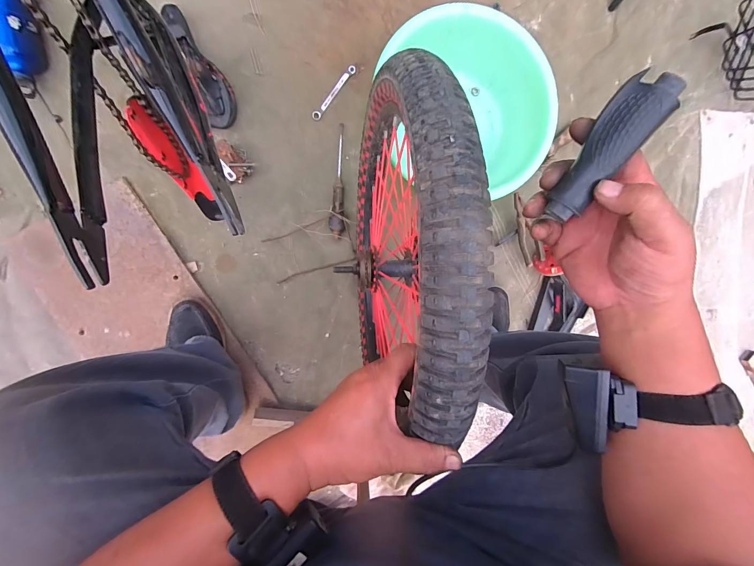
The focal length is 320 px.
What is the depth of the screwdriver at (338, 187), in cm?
68.1
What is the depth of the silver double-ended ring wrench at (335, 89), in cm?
67.4
